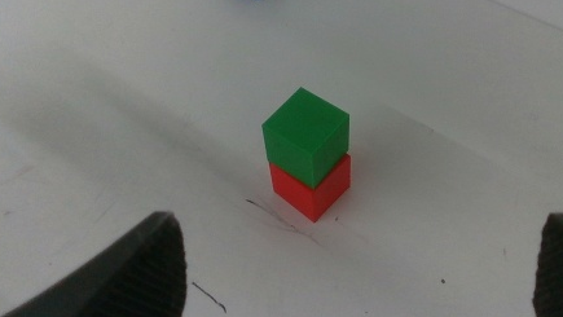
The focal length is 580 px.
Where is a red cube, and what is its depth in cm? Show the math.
Position in the image: (311, 199)
Endpoints: (279, 194), (348, 185)
Apparent size = sqrt((348 - 279)**2 + (194 - 185)**2) = 70 px
Actual size ~ 6.2 cm
Distance from the camera = focal length * actual size / apparent size = 580 * 6.2 / 70 = 51.4 cm
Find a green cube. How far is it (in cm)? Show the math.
Position in the image: (308, 126)
Endpoints: (283, 170), (328, 102)
Apparent size = sqrt((328 - 283)**2 + (170 - 102)**2) = 82 px
Actual size ~ 6.8 cm
Distance from the camera = focal length * actual size / apparent size = 580 * 6.8 / 82 = 48.1 cm
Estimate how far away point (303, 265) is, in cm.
48.5
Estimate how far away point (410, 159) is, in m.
0.55
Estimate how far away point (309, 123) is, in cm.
45.2
